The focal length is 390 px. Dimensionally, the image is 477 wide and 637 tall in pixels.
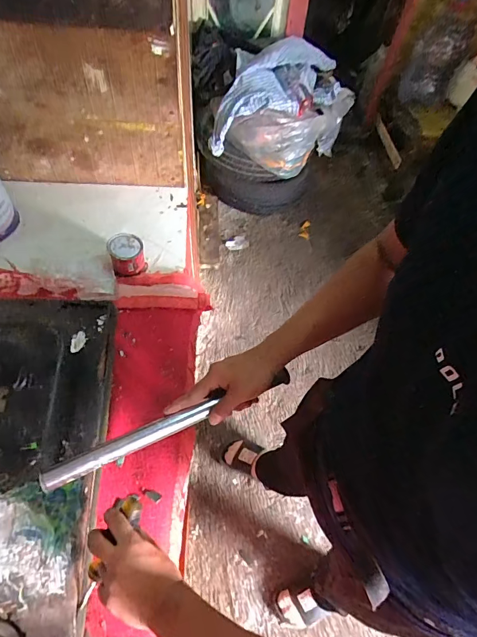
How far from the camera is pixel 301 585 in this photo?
1108 millimetres

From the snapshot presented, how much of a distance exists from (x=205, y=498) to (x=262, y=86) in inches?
58.87

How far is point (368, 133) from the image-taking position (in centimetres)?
198.5

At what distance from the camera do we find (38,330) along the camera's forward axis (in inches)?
27.32

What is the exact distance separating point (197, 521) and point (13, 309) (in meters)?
0.86

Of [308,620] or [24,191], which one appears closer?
[24,191]

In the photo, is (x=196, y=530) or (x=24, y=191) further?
(x=196, y=530)

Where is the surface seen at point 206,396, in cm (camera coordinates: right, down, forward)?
(-4.2, 10.2, 50.7)

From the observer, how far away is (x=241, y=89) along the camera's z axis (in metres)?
1.51

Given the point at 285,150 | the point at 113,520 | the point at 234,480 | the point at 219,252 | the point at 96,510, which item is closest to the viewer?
the point at 113,520

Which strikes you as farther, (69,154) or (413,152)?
(413,152)

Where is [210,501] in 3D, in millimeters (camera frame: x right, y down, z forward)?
(-91, 585, 1236)

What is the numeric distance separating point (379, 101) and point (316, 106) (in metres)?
0.55

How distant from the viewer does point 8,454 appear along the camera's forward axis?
0.57 m

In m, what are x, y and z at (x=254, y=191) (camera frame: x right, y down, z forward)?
(0.077, -0.599, 1.827)

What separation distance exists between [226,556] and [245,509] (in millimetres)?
140

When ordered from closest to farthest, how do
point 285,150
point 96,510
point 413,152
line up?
point 96,510 < point 285,150 < point 413,152

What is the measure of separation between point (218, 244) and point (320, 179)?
2.159 feet

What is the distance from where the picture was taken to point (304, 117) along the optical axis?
1517 mm

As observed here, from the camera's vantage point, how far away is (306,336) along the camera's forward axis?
0.51m

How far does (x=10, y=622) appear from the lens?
18.80 inches

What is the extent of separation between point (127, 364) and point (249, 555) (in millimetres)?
806

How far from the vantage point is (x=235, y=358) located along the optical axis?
20.40 inches
